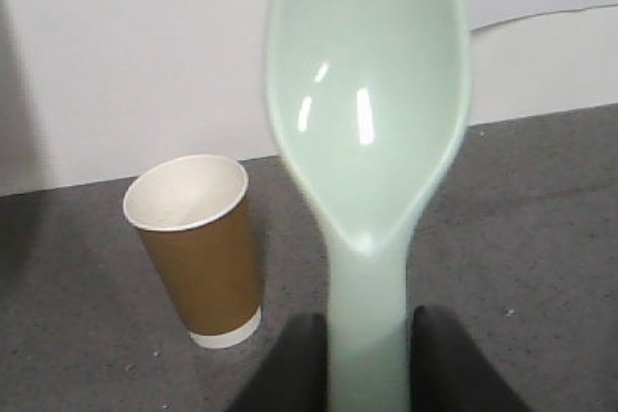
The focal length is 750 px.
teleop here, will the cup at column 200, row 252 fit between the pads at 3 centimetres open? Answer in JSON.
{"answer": false}
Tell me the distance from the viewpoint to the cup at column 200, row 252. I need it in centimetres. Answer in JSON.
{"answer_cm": 51.0}
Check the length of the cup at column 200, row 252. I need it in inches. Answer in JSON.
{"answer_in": 5.7}
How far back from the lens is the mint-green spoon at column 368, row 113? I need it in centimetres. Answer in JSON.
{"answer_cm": 12.8}
